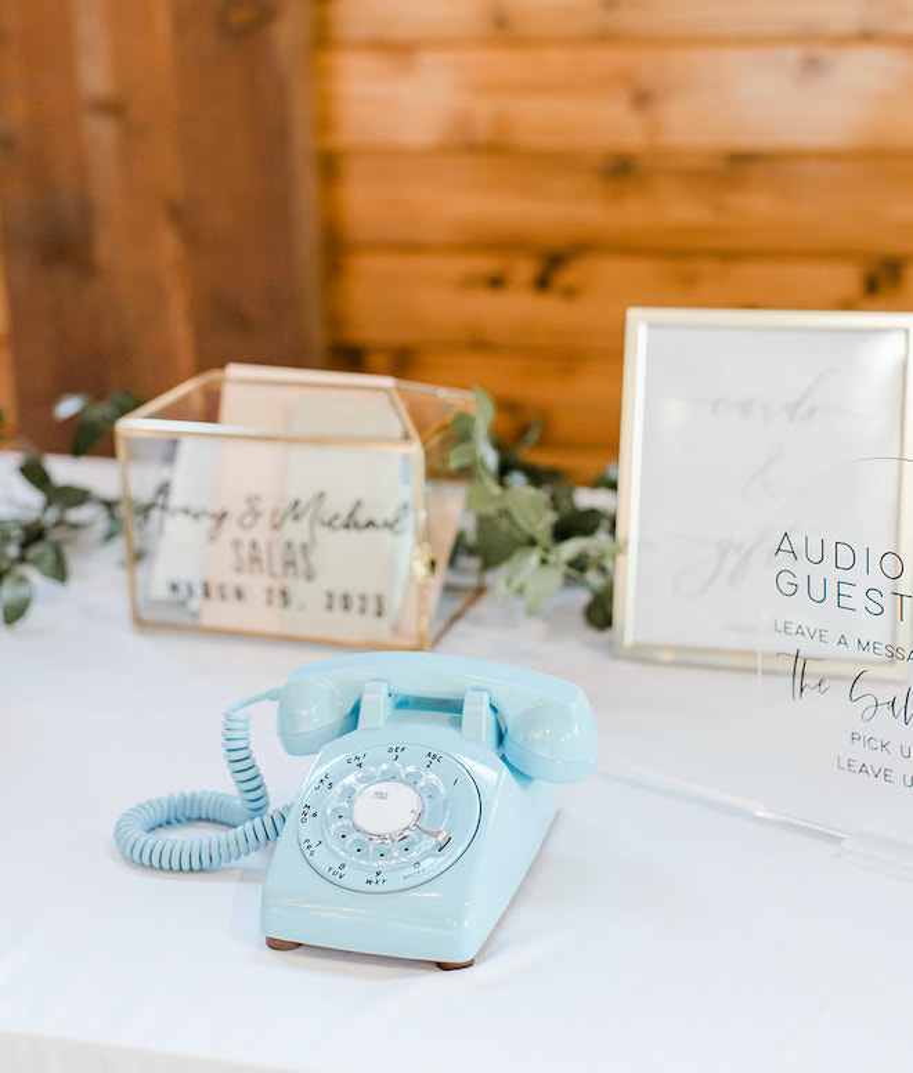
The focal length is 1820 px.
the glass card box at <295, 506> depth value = 1.6 m
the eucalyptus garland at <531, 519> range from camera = 1.6 m
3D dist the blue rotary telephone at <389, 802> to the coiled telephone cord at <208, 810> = 0.2 m
